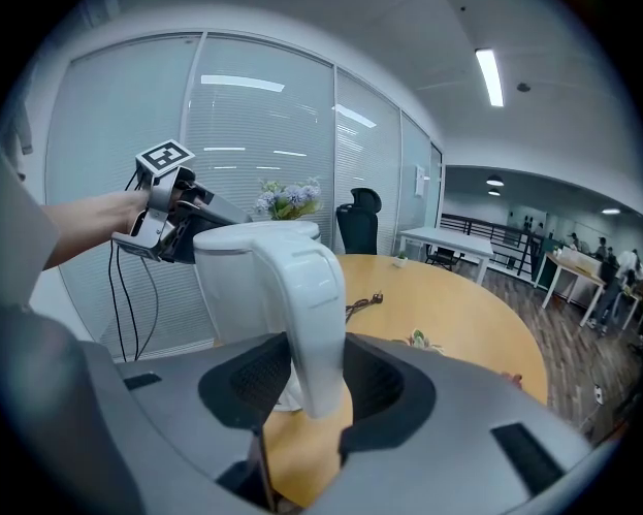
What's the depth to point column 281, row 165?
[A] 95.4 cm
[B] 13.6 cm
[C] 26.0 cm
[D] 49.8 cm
A
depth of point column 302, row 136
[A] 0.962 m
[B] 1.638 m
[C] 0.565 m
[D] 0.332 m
A
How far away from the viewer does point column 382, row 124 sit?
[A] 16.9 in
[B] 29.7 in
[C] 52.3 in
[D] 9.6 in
C
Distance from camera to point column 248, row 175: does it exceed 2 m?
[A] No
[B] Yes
A
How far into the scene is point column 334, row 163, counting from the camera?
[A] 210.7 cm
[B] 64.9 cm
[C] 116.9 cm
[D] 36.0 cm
C
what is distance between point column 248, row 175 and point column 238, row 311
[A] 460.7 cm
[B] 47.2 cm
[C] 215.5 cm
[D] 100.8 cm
D
